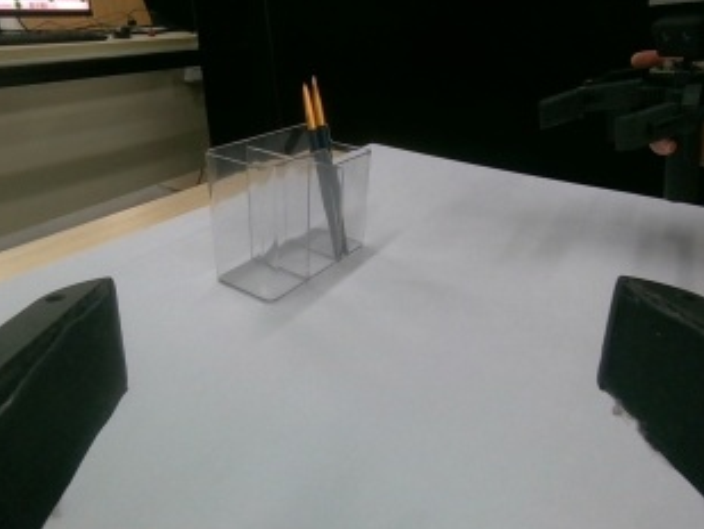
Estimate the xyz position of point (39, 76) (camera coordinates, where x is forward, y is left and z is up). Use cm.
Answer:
(99.8, 66.6, 40.2)

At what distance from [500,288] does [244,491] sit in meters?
0.248

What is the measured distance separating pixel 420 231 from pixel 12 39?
59.86 inches

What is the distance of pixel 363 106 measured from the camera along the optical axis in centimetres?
135.5

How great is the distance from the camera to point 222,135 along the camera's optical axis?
1.479 meters

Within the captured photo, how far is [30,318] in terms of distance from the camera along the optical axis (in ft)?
0.215

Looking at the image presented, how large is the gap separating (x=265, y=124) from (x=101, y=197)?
630 mm

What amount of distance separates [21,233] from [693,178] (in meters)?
1.640

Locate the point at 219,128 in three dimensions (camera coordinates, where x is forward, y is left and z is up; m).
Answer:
(1.465, 0.400, 0.410)

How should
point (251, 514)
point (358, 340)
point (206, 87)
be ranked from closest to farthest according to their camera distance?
point (251, 514)
point (358, 340)
point (206, 87)

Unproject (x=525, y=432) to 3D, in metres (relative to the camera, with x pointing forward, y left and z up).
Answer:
(0.258, -0.087, -0.085)

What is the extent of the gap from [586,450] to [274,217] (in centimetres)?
22.1

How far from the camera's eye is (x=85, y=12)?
1683mm

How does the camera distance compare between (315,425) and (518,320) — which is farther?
(518,320)

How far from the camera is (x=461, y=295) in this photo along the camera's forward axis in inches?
14.73

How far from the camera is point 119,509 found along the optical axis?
0.202m

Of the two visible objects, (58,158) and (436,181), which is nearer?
(436,181)

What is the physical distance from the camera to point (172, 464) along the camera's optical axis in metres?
0.224

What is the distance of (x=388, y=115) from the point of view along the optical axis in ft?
4.291

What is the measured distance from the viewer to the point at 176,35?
1.741 meters

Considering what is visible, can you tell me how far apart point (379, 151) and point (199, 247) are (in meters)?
0.366

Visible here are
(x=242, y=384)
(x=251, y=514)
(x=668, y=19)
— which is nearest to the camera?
(x=251, y=514)
